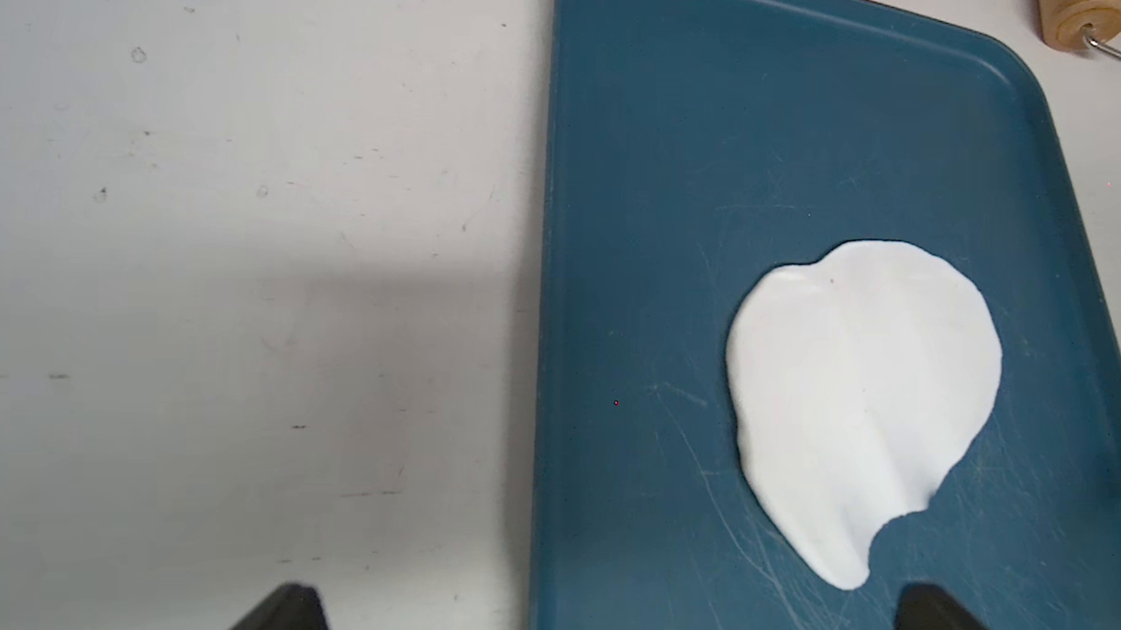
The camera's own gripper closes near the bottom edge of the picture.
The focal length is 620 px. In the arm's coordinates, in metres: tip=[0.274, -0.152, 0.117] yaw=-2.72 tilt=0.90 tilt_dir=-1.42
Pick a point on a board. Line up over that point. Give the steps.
Board: at (653, 148)
Where the gripper would land: (503, 568)
Error right in the picture ~ 0.050 m
Error up in the picture ~ 0.143 m
Picture right, in the arm's axes = (cos(yaw), sin(yaw)) = (cos(-2.72), sin(-2.72)) = (-0.912, -0.409)
Picture up, in the arm's axes = (-sin(yaw), cos(yaw)) = (0.409, -0.912)
Move = error right * picture right + error up * picture up = 0.050 * (-0.912, -0.409) + 0.143 * (0.409, -0.912) = (0.013, -0.151) m
New position = tip + move = (0.274, -0.152) + (0.013, -0.151) = (0.287, -0.303) m
Length of the move = sqrt(0.013**2 + (-0.151)**2) = 0.152 m
Already lined up (within 0.02 m)? 0.152 >= 0.02, so no
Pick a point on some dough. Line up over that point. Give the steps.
Dough: at (861, 388)
Where the gripper would land: (503, 568)
Error right in the picture ~ 0.131 m
Error up in the picture ~ 0.056 m
Picture right, in the arm's axes = (cos(yaw), sin(yaw)) = (cos(-2.72), sin(-2.72)) = (-0.912, -0.409)
Picture up, in the arm's axes = (-sin(yaw), cos(yaw)) = (0.409, -0.912)
Move = error right * picture right + error up * picture up = 0.131 * (-0.912, -0.409) + 0.056 * (0.409, -0.912) = (-0.097, -0.105) m
New position = tip + move = (0.274, -0.152) + (-0.097, -0.105) = (0.177, -0.257) m
Length of the move = sqrt((-0.097)**2 + (-0.105)**2) = 0.143 m
Already lined up (within 0.02 m)? 0.143 >= 0.02, so no
